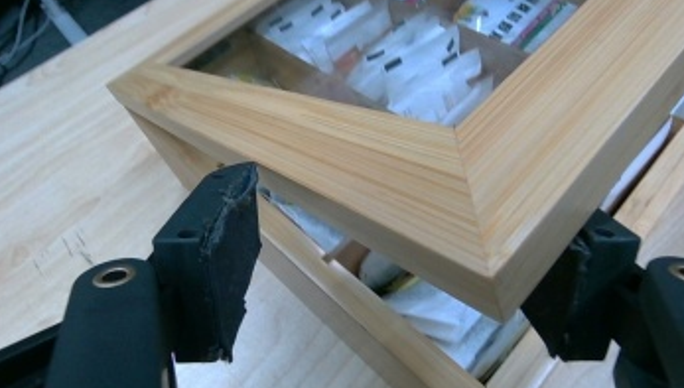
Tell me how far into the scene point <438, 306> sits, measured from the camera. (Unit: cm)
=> Approx. 16.4 centimeters.
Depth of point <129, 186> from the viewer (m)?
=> Approx. 0.291 meters.
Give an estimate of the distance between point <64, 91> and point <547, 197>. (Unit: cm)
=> Approx. 40.4 centimeters.
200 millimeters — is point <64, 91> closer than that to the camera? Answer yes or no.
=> No.
